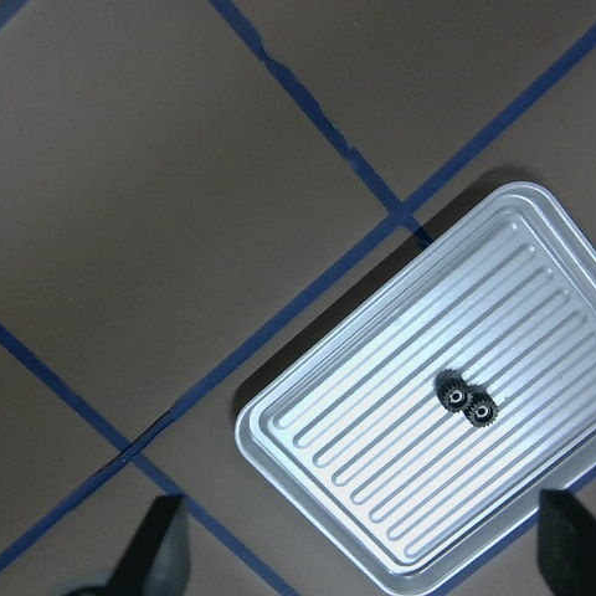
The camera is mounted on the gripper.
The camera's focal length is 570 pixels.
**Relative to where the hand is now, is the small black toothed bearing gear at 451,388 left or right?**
Right.

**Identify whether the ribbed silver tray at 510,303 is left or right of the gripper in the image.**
Right.

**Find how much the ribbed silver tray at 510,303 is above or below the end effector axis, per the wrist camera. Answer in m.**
Up by 0.034 m.

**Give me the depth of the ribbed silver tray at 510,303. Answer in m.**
0.383 m.

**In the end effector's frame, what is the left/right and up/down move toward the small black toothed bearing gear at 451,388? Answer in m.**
Right by 0.077 m and down by 0.022 m.

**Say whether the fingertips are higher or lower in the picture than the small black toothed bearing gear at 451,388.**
Lower.

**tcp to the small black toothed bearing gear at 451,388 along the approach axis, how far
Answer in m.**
0.222 m.

